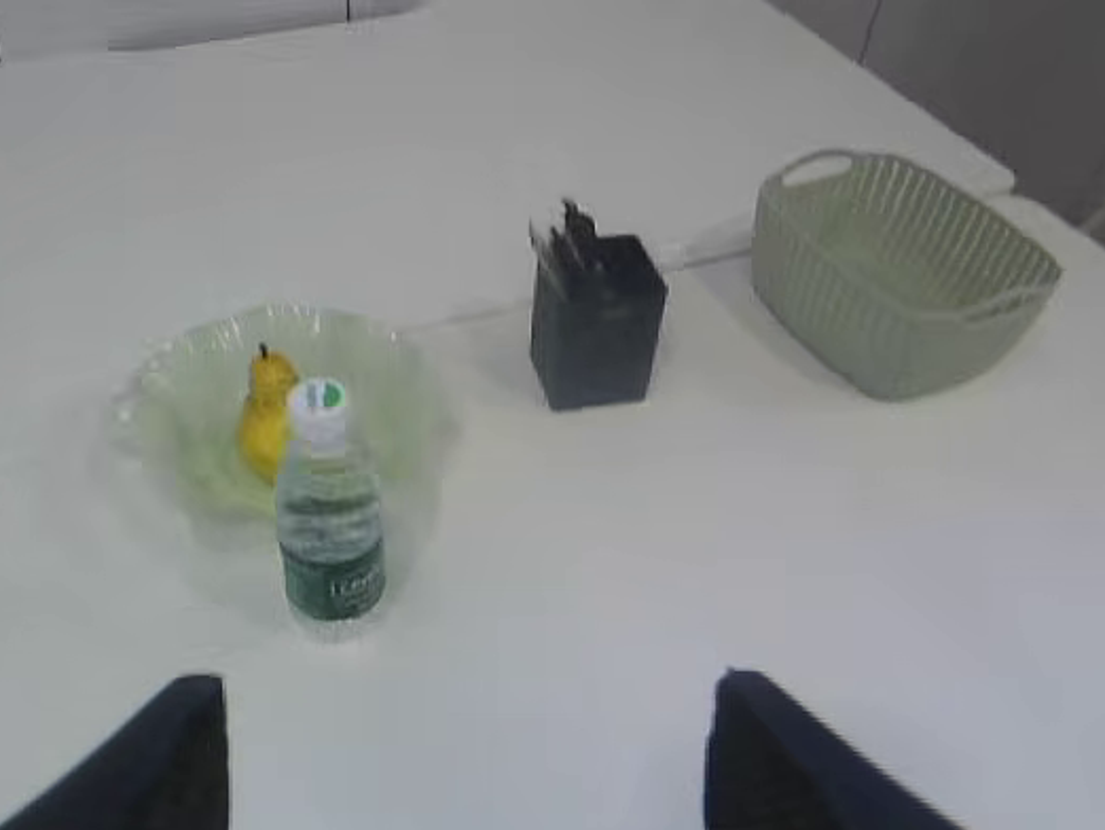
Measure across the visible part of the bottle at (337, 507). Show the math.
Physical size ≈ 5.5 cm
Edge pixels: (278, 511), (380, 505)
Size in the image = √((380 - 278)² + (511 - 505)²) = 102 px
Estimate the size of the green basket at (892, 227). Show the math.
Physical size ≈ 22.0 cm
Edge pixels: (766, 180), (1002, 356)
Size in the image = √((1002 - 766)² + (356 - 180)²) = 294 px
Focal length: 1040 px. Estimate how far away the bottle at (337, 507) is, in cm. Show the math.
Distance = focal length × physical size / size in the image = 1040 × 5.5 / 102 = 56.1 cm
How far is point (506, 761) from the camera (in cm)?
57.7
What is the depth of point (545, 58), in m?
1.19
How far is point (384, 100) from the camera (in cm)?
112.1
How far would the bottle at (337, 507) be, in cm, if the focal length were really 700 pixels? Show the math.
Distance = focal length × physical size / size in the image = 700 × 5.5 / 102 = 37.7 cm
